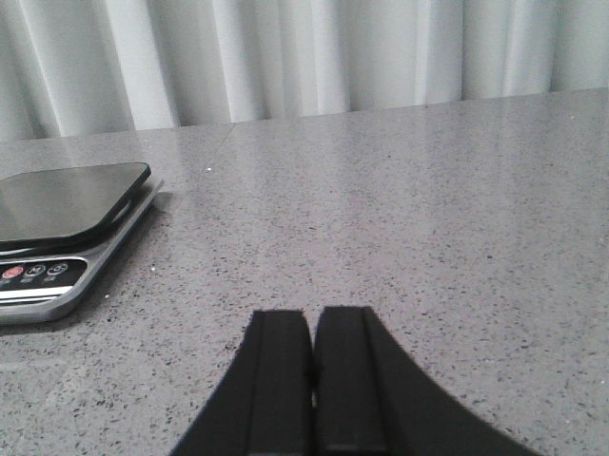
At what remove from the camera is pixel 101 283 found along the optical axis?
0.320 meters

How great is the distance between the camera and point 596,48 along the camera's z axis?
2.132ft

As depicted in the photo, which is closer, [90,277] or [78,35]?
[90,277]

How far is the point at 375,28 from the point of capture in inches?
25.91

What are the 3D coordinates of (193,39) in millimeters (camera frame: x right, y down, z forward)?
(-153, -252, 669)

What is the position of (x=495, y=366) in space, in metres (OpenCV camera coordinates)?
(0.090, 0.069, 0.219)

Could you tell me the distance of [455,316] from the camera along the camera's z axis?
9.95 inches

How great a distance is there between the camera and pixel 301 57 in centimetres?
67.1

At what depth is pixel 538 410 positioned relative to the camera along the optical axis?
0.639 feet

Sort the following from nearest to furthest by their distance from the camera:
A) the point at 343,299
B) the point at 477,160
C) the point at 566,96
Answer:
1. the point at 343,299
2. the point at 477,160
3. the point at 566,96

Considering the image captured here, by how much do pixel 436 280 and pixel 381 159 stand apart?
22.7cm

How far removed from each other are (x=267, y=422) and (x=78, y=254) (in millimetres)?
281

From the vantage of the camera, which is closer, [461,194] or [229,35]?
[461,194]

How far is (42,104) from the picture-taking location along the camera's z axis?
725 millimetres

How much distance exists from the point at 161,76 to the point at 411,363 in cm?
66.7

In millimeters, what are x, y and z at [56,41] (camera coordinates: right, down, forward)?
(-344, -247, 664)

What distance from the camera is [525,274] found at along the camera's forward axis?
0.922 ft

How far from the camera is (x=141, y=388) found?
0.229 metres

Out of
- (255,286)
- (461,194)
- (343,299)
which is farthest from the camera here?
(461,194)

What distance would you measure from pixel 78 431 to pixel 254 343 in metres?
0.164

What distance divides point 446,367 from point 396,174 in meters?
0.252

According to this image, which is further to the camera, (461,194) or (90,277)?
(461,194)

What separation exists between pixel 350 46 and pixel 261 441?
2.169ft
